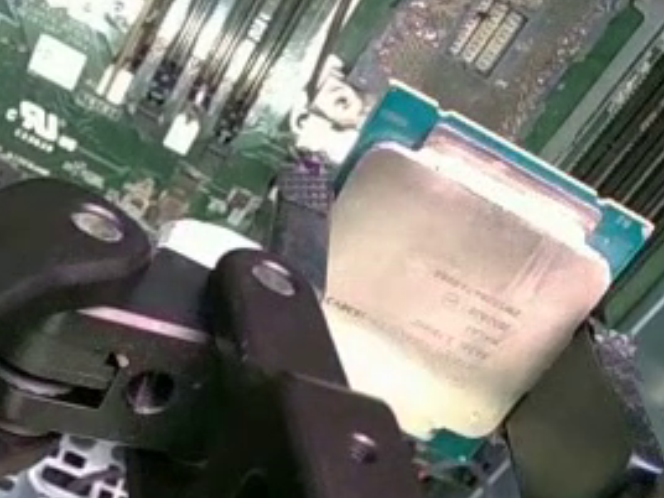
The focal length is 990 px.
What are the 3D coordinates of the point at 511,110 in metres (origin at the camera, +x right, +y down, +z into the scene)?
(0.050, -0.038, 0.276)

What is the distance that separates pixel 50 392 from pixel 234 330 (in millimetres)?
20

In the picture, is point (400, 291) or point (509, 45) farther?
point (509, 45)

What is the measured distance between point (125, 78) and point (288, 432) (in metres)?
0.195

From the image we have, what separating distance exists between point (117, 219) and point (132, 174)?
0.628 ft

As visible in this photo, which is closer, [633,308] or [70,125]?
[70,125]

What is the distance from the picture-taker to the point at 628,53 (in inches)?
10.50

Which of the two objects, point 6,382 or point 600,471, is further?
point 600,471

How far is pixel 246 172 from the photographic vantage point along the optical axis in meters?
0.294

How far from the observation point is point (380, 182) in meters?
0.137

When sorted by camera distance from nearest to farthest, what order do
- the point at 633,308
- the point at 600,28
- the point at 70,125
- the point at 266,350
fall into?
the point at 266,350
the point at 600,28
the point at 70,125
the point at 633,308

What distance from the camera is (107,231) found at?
10.6 cm

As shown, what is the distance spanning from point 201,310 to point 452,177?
0.145 ft

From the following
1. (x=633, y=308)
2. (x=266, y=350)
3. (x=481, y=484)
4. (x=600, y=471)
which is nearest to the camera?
(x=266, y=350)

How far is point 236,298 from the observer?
0.104m

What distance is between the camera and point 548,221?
0.140 meters

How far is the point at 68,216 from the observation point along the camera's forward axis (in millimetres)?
105

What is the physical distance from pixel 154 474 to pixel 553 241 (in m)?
0.066

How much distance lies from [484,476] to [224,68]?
166mm

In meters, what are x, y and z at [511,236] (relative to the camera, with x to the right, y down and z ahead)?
(0.025, -0.002, 0.140)

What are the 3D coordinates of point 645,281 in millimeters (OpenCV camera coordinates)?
(97, 10, 304)

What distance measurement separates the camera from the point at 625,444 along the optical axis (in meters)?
0.127

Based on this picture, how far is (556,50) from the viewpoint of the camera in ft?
0.879
